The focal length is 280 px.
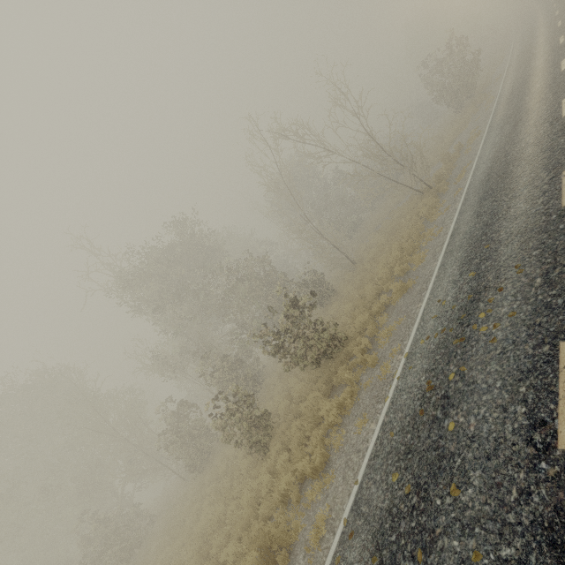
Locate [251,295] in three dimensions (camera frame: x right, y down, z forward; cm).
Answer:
(-220, 90, 1988)

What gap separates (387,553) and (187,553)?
10.7 meters

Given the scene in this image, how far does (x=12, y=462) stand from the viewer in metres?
21.9

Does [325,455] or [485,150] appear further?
[485,150]

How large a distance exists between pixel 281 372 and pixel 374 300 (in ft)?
25.4

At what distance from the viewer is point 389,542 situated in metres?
4.13

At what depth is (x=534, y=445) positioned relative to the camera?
3.34 metres

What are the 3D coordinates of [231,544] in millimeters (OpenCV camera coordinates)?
(-1488, 7673, 8281)

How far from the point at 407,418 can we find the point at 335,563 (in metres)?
2.69

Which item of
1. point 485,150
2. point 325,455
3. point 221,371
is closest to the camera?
point 325,455

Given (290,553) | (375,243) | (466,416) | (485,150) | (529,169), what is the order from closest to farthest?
(466,416) → (290,553) → (529,169) → (485,150) → (375,243)

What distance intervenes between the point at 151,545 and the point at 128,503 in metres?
10.5

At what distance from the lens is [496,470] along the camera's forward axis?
3506mm

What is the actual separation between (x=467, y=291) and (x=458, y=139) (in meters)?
20.3

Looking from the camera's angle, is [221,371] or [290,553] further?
[221,371]

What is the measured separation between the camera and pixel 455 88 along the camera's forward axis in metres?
24.4

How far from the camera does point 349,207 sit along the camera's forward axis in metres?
35.0

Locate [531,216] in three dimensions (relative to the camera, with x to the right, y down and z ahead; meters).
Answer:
(5.63, -1.49, 6.38)

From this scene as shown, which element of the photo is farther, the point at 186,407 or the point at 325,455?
the point at 186,407

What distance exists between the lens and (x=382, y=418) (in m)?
6.32

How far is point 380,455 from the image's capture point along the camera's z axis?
218 inches

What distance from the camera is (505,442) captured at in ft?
11.9

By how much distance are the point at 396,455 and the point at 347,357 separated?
18.9 ft
